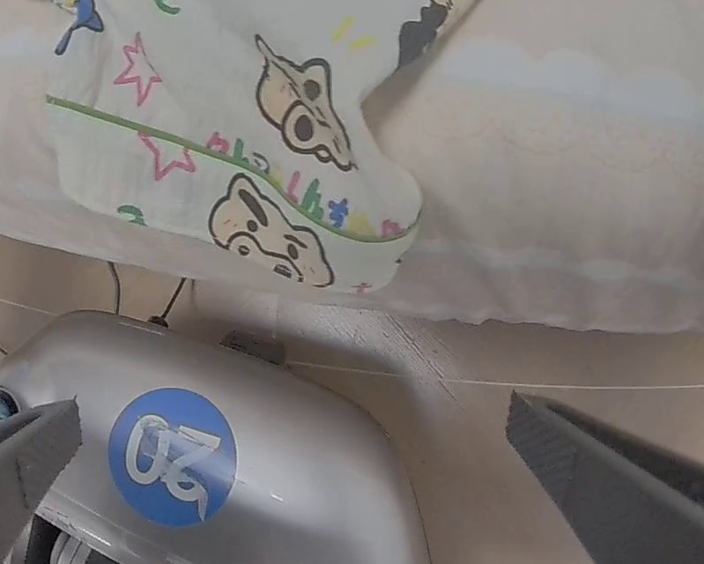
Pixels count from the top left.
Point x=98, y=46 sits 14.4 cm from the camera.
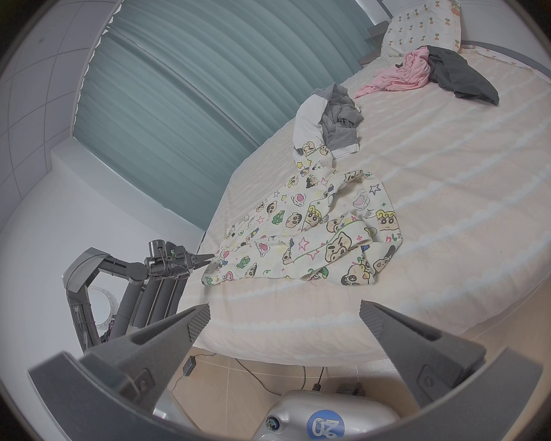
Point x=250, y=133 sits 150.6 cm from the camera.
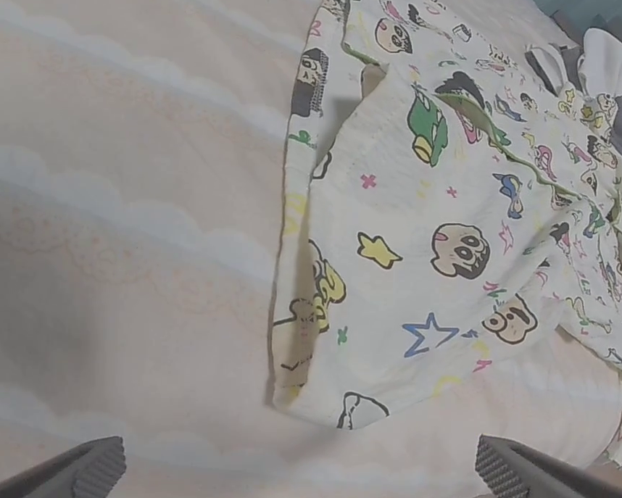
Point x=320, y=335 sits 14.8 cm from the camera.
